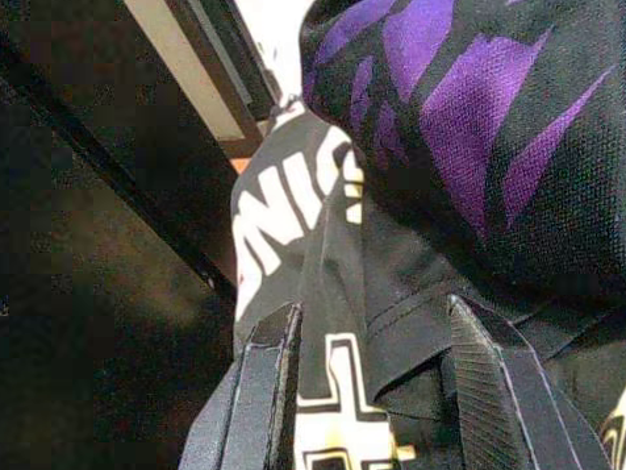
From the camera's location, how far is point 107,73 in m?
0.274

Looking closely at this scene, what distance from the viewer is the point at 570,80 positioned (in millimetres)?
102

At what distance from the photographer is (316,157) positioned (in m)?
0.241

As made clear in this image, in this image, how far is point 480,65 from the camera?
0.114 metres

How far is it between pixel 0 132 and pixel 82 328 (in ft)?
0.279

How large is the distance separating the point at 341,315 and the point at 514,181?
97 mm

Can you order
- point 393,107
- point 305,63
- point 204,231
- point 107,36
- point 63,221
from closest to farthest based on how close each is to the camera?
1. point 393,107
2. point 305,63
3. point 63,221
4. point 107,36
5. point 204,231

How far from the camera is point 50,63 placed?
23.8 centimetres

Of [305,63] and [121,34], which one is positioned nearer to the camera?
[305,63]

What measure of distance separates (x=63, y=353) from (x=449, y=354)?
0.155 meters

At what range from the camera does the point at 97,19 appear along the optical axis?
274 mm

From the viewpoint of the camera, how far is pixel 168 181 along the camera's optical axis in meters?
0.312

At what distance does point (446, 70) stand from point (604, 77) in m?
0.033

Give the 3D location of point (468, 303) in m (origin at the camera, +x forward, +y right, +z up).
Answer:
(0.101, 0.029, -0.013)

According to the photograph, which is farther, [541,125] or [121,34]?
[121,34]

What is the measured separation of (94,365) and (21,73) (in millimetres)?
127

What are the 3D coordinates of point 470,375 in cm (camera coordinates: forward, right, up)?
(9.5, 2.8, -2.5)

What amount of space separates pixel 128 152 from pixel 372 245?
0.522ft

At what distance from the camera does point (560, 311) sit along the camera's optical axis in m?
0.131

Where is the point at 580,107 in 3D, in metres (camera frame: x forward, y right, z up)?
(0.100, 0.050, 0.024)

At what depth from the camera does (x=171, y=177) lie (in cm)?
31.5

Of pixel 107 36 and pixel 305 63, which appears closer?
pixel 305 63

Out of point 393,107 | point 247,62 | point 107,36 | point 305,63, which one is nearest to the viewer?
point 393,107
